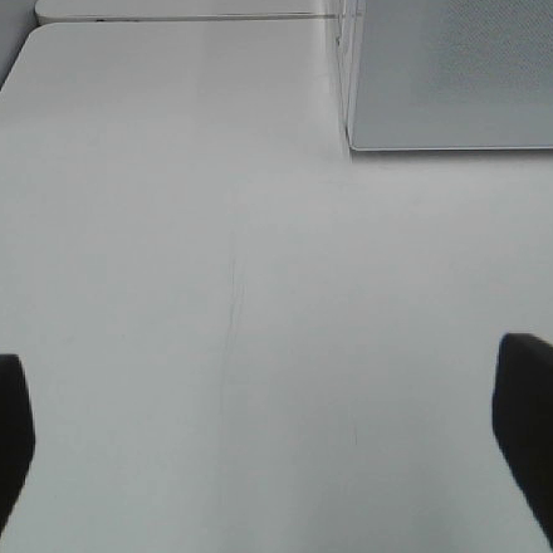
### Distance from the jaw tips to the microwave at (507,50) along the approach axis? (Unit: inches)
14.9 in along the approach axis.

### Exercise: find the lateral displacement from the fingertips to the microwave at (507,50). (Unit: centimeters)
It comes to 18.4 cm to the right.

